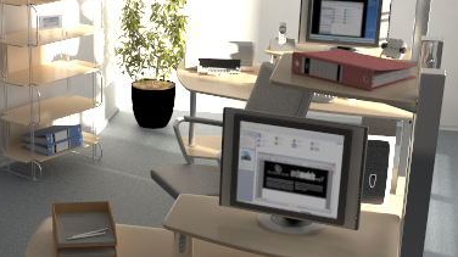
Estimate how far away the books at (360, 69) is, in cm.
360.9
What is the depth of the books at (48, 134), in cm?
713.9
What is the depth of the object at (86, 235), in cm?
405.0
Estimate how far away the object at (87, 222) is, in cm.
414.1
